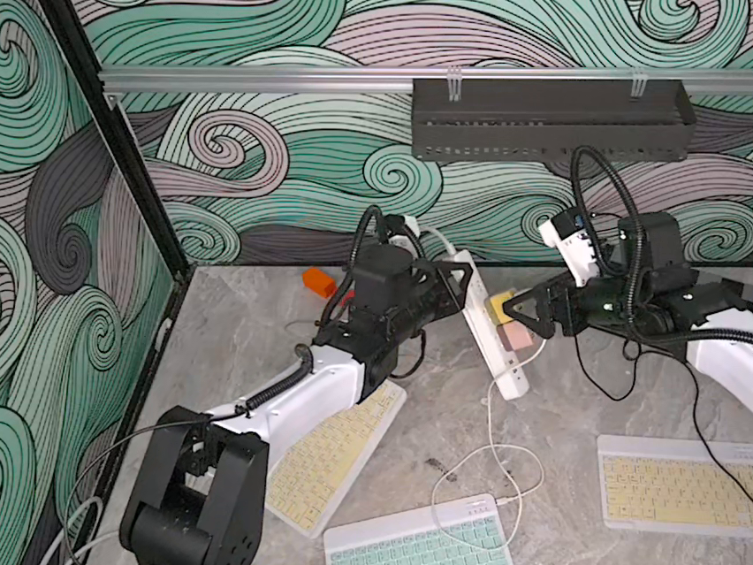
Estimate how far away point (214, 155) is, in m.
1.103
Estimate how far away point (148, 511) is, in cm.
50.3
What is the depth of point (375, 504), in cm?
93.6
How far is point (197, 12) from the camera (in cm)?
91.2
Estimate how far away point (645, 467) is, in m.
0.960
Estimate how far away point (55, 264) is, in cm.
90.6
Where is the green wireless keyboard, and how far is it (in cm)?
(438, 561), 87.8 cm
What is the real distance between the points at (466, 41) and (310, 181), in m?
0.380
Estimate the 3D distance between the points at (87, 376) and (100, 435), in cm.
10.3
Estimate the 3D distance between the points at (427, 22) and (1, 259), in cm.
64.2
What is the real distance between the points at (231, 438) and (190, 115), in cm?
72.2
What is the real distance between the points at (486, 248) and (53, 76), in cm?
75.6
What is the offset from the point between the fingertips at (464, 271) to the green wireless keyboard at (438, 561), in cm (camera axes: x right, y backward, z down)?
-3.5, 2.5, 39.8
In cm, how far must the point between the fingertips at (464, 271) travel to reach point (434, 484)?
31.5
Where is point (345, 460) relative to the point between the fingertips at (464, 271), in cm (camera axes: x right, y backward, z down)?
-17.2, -2.4, 27.1
